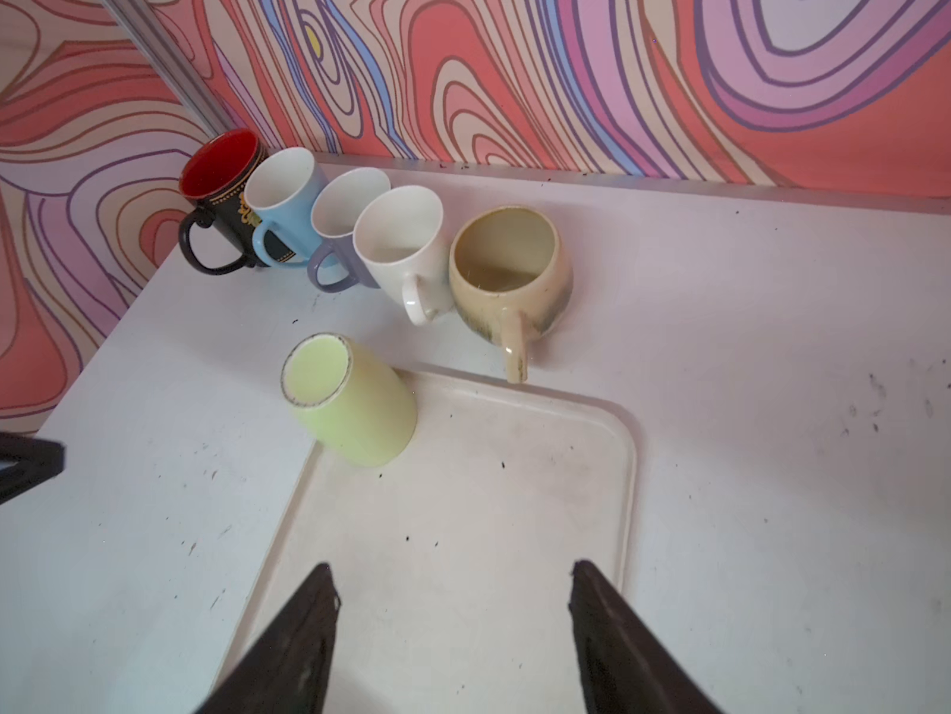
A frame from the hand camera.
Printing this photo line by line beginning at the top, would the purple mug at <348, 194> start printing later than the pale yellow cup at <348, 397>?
no
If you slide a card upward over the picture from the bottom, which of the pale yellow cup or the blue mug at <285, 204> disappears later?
the blue mug
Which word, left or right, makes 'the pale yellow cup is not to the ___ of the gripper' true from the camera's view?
right
